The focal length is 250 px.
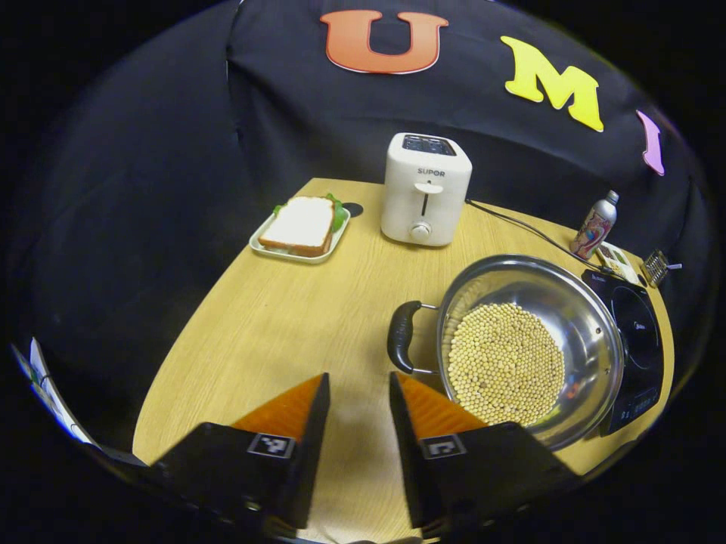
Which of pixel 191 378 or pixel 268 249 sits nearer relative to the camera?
pixel 191 378

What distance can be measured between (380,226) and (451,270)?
147mm

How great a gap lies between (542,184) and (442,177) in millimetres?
410

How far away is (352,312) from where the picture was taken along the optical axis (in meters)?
0.274

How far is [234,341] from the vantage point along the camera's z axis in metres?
0.237

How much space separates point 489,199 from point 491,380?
0.506m

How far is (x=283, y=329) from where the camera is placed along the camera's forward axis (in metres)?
0.254

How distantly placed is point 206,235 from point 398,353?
2.174ft

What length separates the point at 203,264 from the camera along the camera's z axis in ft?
1.989

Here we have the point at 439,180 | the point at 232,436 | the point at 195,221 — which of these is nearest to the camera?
the point at 232,436

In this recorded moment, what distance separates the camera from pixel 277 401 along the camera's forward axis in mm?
100

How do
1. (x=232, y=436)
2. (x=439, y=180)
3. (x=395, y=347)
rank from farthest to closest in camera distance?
(x=439, y=180)
(x=395, y=347)
(x=232, y=436)

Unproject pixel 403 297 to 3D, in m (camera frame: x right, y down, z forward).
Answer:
(0.050, 0.035, 0.292)

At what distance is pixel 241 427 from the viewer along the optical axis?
0.237ft

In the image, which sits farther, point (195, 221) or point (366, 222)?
point (195, 221)

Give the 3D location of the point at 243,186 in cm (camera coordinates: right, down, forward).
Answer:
(-36.5, -30.0, 63.6)

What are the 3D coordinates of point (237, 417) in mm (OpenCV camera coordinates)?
(-124, 161, 173)

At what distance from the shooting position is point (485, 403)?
196 mm

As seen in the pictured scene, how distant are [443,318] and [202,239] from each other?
0.674m

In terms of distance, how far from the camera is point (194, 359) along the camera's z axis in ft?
0.701

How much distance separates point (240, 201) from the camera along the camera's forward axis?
655 millimetres

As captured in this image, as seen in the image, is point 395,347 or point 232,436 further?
point 395,347

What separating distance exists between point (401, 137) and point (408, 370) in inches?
15.13
